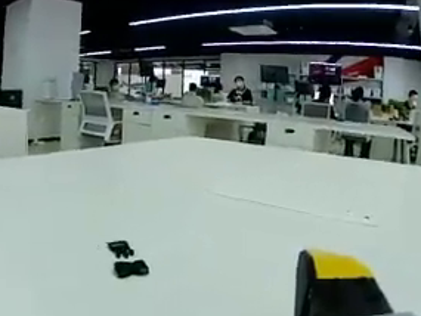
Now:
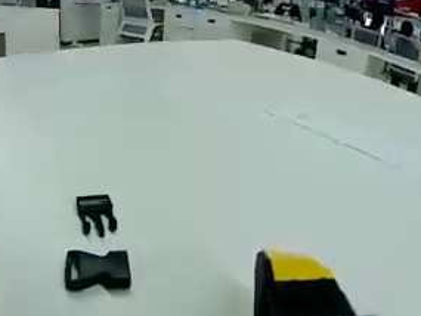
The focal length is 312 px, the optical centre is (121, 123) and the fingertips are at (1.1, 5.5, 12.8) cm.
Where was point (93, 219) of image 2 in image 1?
[121, 258]
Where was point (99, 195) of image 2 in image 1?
[120, 241]
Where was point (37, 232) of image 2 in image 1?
[79, 278]
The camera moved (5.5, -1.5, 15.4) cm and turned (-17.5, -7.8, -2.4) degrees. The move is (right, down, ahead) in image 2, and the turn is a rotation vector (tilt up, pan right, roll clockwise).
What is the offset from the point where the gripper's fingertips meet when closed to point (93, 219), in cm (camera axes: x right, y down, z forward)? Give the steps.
Same point in image 1: (121, 258)
Lens distortion: large, but it mostly cancels out here
Without the rotation = (121, 258) rotated by (17.5, 7.8, 2.4) degrees = (159, 156)
Disparity in x = 159 - 93 = 66 px
Pixels from centre = 159 - 121 = 38 px
Depth = (focal length * move right - pixels from centre * move ahead) / disparity = (312 * 5.5 - 38 * 15.4) / 66 = (1716 - 585.2) / 66 = 1130.8 / 66 = 17.1 cm
Right of the camera ~ -1.6 cm
Down from the camera ~ 5.4 cm
Offset = (right, down, depth) - fingertips = (-1.6, 5.4, 17.1) - (1.1, 5.5, 12.8) = (-2.7, -0.1, 4.3) cm
Between the fingers? no
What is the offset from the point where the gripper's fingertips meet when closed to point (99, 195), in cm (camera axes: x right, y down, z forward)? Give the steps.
Same point in image 1: (120, 241)
Lens distortion: small
Without the rotation = (120, 241) rotated by (17.5, 7.8, 2.4) degrees = (159, 142)
Disparity in x = 159 - 99 = 60 px
Pixels from centre = 159 - 121 = 38 px
Depth = (focal length * move right - pixels from centre * move ahead) / disparity = (312 * 5.5 - 38 * 15.4) / 60 = (1716 - 585.2) / 60 = 1130.8 / 60 = 18.8 cm
Right of the camera = (x - centre x) * depth / focal length = (99 - 121) * 18.8 / 312 = -1.3 cm
Down from the camera = (y - centre y) * depth / focal length = (195 - 123) * 18.8 / 312 = 4.3 cm
Offset = (right, down, depth) - fingertips = (-1.3, 4.3, 18.8) - (1.1, 5.5, 12.8) = (-2.4, -1.2, 6.0) cm
Between the fingers? no
